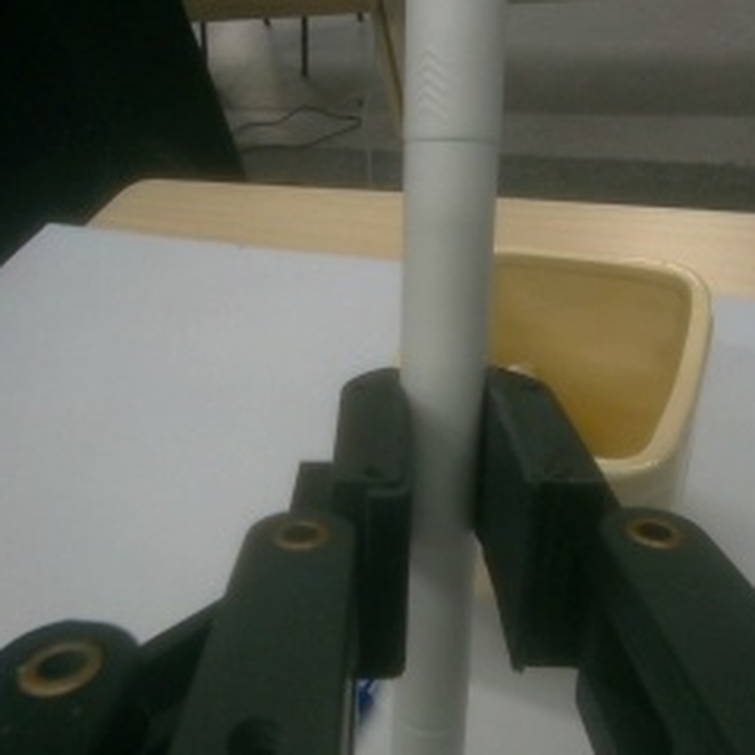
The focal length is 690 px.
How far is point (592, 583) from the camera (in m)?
0.071
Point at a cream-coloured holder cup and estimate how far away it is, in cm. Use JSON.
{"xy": [646, 366], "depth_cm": 23.9}
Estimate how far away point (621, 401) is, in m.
0.254
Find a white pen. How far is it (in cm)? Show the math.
Pixel: (448, 284)
Opposite edges: (402, 376), (484, 378)
Apparent size = √((484 - 402)² + (378 - 376)²) = 82 px
Actual size ≈ 1.1 cm
Depth = focal length · actual size / apparent size = 690 · 1.1 / 82 = 9.3 cm
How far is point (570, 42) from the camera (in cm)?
203.4
